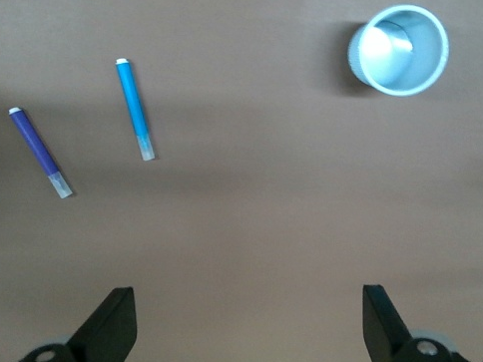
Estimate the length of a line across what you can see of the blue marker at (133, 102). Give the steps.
Actual span ≈ 13.3 cm
Endpoints: (121, 58), (149, 160)
Span in the image = √((149 − 121)² + (160 − 58)²) = 106 px
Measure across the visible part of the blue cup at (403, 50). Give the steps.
Actual span ≈ 9.2 cm
Endpoints: (364, 81), (439, 22)
Span in the image = √((439 − 364)² + (81 − 22)²) = 95 px
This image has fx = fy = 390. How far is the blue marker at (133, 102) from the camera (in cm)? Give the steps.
Depth = focal length × actual span ÷ span in the image = 390 × 13.3 ÷ 106 = 48.9 cm
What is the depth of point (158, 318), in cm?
57.5
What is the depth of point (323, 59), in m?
0.483
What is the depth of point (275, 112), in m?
0.499
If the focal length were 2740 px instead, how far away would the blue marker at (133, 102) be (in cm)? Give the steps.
Depth = focal length × actual span ÷ span in the image = 2740 × 13.3 ÷ 106 = 343.8 cm
